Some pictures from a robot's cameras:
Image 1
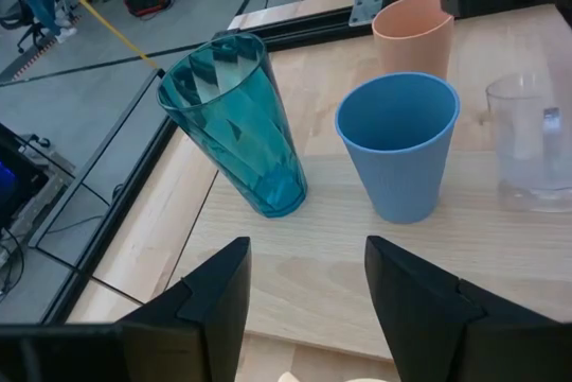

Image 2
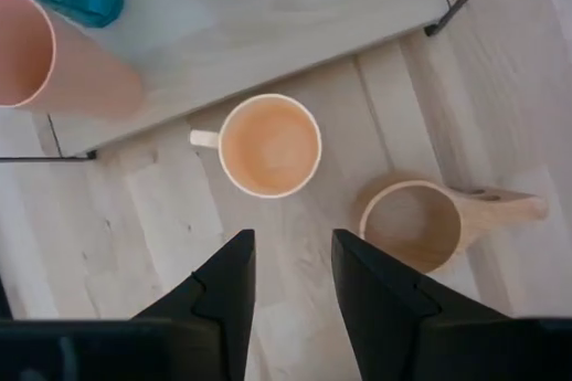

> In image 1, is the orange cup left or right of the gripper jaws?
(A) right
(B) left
(A) right
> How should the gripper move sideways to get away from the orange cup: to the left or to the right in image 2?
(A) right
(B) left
(A) right
